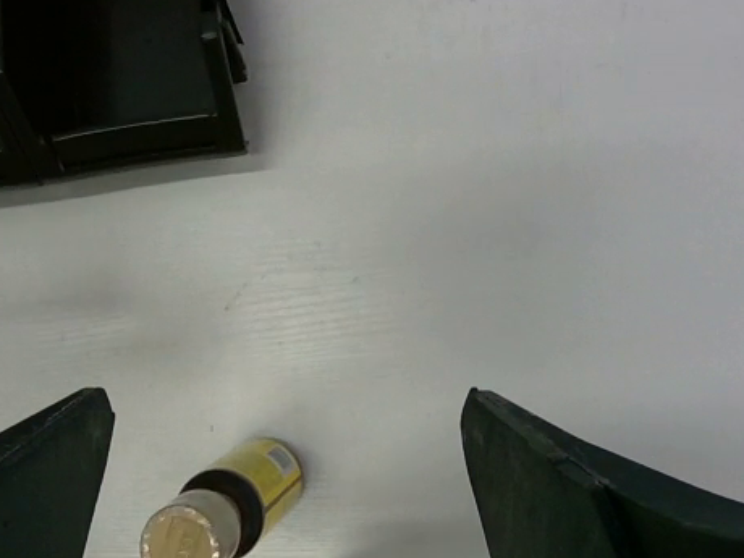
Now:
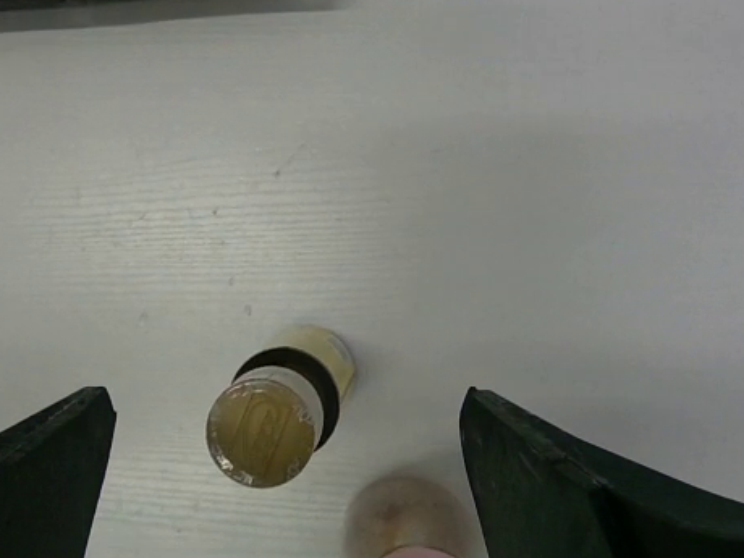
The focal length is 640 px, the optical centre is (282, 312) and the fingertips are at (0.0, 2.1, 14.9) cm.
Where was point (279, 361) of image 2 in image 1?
[208, 483]
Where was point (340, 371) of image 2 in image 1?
[272, 481]
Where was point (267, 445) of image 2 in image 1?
[186, 557]
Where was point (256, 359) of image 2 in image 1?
[193, 481]
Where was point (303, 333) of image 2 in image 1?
[248, 449]
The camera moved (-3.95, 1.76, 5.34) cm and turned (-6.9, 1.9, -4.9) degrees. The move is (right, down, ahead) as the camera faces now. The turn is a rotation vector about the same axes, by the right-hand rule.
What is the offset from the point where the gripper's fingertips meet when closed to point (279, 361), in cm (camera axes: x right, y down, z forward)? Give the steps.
Match in image 1: (208, 483)
Lens distortion: small
Without the rotation = (208, 483) rotated by (6.9, -1.9, 4.9) degrees = (178, 396)
Parallax in x = 178 - 279 = -101 px
Pixels from centre = 178 - 282 = -104 px
Depth = (focal length * move right - pixels from centre * move ahead) / parallax = (640 * (-3.95) - (-104) * 5.34) / (-101) = (-2528 - (-555.36)) / (-101) = -1972.64 / (-101) = 19.5 cm
Right of the camera = (x - centre x) * depth / focal length = (279 - 282) * 19.5 / 640 = -0.1 cm
Down from the camera = (y - centre y) * depth / focal length = (361 - 312) * 19.5 / 640 = 1.5 cm
From the fingertips = (right, down, depth) - fingertips = (-0.1, 1.5, 19.5) - (0.0, 2.1, 14.9) = (-0.1, -0.6, 4.6) cm
Would the fingertips close on that exact spot? no
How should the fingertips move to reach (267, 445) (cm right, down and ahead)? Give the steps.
Match in image 1: (186, 557)
Lens distortion: small
Without the rotation = (186, 557) rotated by (6.9, -1.9, 4.9) degrees = (151, 464)
Parallax in x = 151 - 267 = -116 px
Pixels from centre = 151 - 282 = -131 px
Depth = (focal length * move right - pixels from centre * move ahead) / parallax = (640 * (-3.95) - (-131) * 5.34) / (-116) = (-2528 - (-699.54)) / (-116) = -1828.46 / (-116) = 15.8 cm
Right of the camera = (x - centre x) * depth / focal length = (267 - 282) * 15.8 / 640 = -0.4 cm
Down from the camera = (y - centre y) * depth / focal length = (445 - 312) * 15.8 / 640 = 3.3 cm
From the fingertips = (right, down, depth) - fingertips = (-0.4, 3.3, 15.8) - (0.0, 2.1, 14.9) = (-0.4, 1.2, 0.9) cm
Would the fingertips close on that exact spot? maybe
